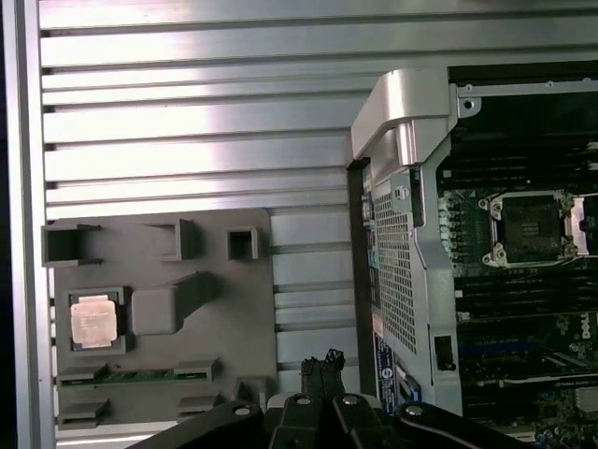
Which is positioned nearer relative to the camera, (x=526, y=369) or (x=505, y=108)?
(x=505, y=108)

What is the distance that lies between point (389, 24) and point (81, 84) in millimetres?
330

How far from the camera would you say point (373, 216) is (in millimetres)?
334

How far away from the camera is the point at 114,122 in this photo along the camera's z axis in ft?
1.254

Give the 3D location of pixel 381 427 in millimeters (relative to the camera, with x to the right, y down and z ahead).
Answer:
(23, 53, 99)

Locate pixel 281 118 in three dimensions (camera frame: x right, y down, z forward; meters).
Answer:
(-0.017, -0.116, 0.385)

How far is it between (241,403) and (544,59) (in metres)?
0.464

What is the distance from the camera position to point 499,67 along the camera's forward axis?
0.711 ft

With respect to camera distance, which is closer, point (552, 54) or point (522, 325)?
point (522, 325)

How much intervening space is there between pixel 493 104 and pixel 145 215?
320 mm

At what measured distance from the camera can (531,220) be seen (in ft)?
1.205

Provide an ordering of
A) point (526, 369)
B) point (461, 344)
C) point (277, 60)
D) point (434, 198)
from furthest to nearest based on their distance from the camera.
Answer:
point (277, 60) > point (461, 344) > point (526, 369) > point (434, 198)

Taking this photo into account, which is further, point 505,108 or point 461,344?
point 461,344

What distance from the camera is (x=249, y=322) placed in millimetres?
374

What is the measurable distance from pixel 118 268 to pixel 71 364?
106 mm

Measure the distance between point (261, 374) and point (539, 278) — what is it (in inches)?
11.62

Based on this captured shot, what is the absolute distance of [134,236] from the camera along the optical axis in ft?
1.225

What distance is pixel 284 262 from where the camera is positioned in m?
0.382

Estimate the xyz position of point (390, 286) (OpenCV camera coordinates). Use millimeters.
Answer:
(73, 45, 293)

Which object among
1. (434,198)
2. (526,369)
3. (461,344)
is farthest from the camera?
(461,344)

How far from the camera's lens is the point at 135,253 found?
0.373 metres

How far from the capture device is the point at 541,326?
36.6 centimetres

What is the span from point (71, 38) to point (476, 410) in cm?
55.9
